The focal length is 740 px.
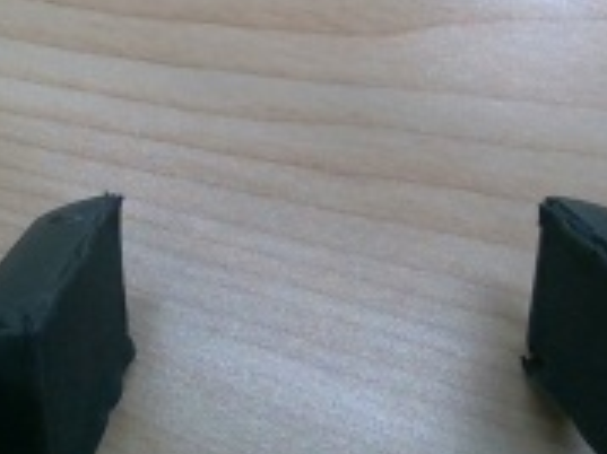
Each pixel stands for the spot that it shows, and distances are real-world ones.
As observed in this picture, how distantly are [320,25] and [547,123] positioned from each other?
0.147 feet

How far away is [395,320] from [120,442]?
0.140 feet

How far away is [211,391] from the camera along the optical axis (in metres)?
0.104

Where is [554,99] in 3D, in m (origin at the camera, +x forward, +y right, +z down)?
(0.132, 0.044, -0.023)

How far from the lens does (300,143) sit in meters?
0.125

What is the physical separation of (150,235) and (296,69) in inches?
1.63

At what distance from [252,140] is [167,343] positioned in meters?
0.038

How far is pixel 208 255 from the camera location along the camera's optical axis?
114 mm

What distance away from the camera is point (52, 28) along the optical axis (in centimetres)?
13.6

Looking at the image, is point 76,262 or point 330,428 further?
point 330,428

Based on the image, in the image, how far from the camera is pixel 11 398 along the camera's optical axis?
65 mm

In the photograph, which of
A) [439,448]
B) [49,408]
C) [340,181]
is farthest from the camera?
[340,181]

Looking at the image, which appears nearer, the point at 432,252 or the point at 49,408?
the point at 49,408

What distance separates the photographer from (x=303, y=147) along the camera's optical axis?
4.91 inches

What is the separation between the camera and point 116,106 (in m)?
0.127

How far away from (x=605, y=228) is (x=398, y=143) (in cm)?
4.8

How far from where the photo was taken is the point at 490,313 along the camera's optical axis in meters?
0.112

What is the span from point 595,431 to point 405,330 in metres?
0.034

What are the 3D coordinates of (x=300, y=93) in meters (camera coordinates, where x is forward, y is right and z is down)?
(0.130, -0.001, -0.024)

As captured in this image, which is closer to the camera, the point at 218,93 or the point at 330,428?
the point at 330,428

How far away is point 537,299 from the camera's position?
0.317 ft

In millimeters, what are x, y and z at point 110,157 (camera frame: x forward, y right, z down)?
(122, -33, -12)

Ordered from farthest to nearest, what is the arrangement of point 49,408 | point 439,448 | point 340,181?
point 340,181 → point 439,448 → point 49,408
